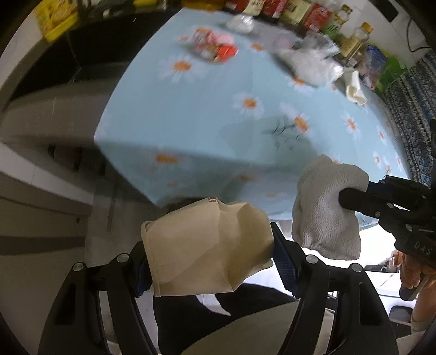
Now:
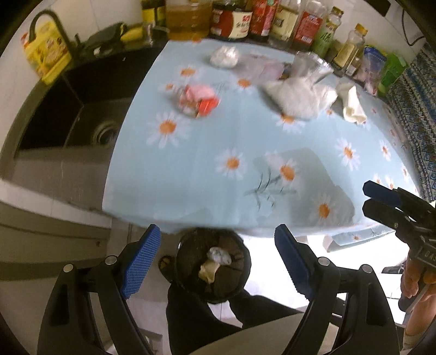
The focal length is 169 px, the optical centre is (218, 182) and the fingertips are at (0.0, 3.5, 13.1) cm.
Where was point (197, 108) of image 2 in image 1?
[216, 52]
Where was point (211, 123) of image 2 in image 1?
[228, 68]
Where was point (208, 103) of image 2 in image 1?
[227, 49]
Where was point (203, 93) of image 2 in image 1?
[225, 39]
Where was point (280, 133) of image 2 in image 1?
[291, 91]
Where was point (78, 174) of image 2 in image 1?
[72, 109]
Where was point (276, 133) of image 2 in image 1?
[288, 90]
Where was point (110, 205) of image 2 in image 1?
[105, 133]
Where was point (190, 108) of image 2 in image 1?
[209, 51]
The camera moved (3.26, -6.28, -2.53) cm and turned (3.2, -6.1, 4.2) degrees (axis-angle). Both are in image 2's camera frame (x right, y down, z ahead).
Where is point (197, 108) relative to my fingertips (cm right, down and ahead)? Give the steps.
Same point in image 1: (216, 52)
Lens distortion: too large to triangulate
Depth ≈ 20.9 cm
Right of the camera ≈ -2.8 cm
Down from the camera ≈ -9.9 cm
From the fingertips = (right, down, depth) − fingertips = (-2.8, -9.9, 20.9) − (0.0, 3.5, 13.1) = (-2.8, -13.4, 7.8) cm
Is that point where the fingertips would close? no
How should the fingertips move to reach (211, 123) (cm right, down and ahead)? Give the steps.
Same point in image 1: (228, 68)
Lens distortion: too large to triangulate
Depth ≈ 22.7 cm
Right of the camera ≈ -1.0 cm
Down from the camera ≈ -8.3 cm
From the fingertips = (right, down, depth) − fingertips = (-1.0, -8.3, 22.7) − (0.0, 3.5, 13.1) = (-1.0, -11.8, 9.6) cm
Is that point where the fingertips would close? no
